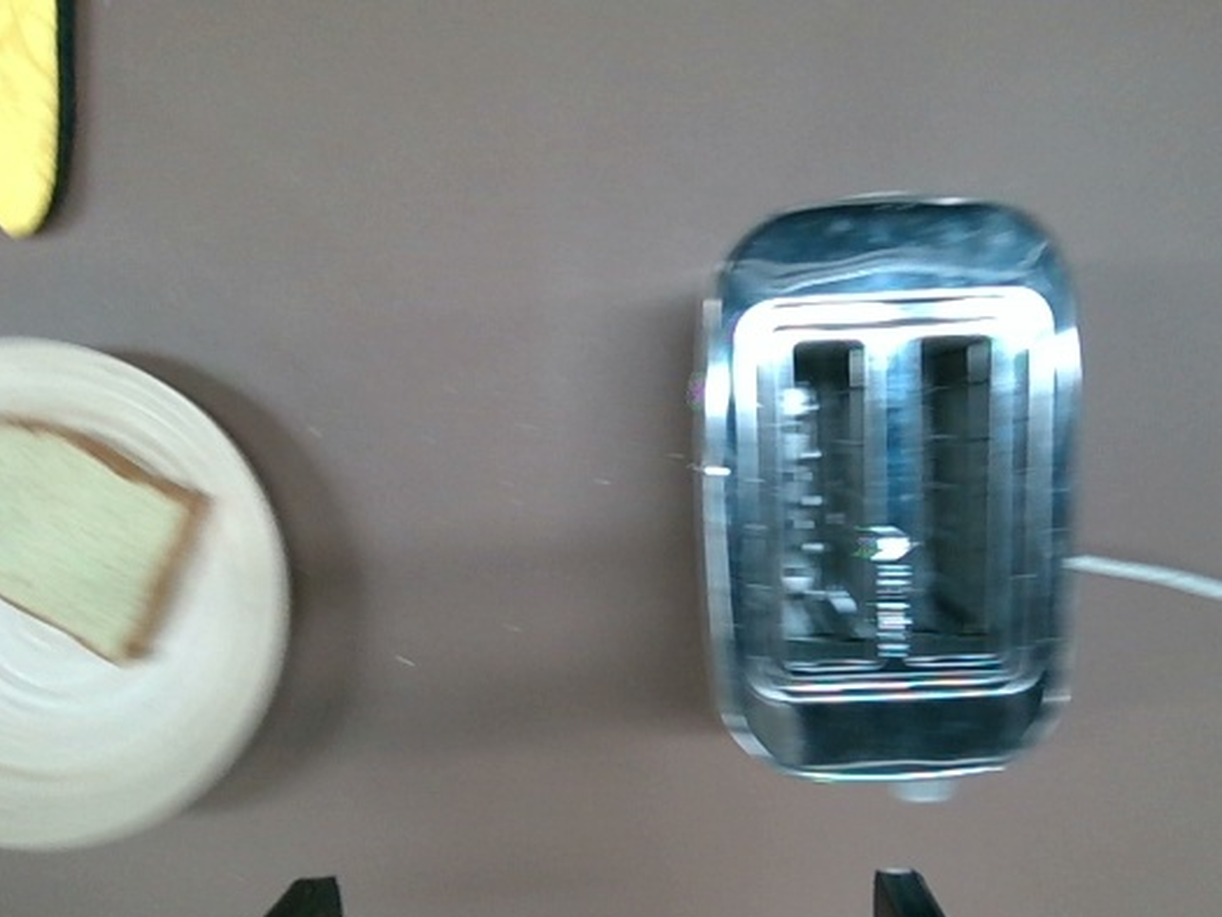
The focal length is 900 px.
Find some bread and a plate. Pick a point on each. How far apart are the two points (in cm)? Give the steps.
Bread: at (54, 522), depth ≈ 54.9 cm
Plate: at (54, 745), depth ≈ 57.7 cm
Offset in the image plane ≈ 14.5 cm
Depth offset = 57.7 − 54.9 = 2.8 cm
Straight-line distance = √(offset in the image plane² + depth offset²) = √(14.5² + 2.8²) = 14.8 cm
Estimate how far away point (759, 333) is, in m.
0.368
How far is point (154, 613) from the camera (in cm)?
56.4
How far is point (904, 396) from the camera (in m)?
0.376
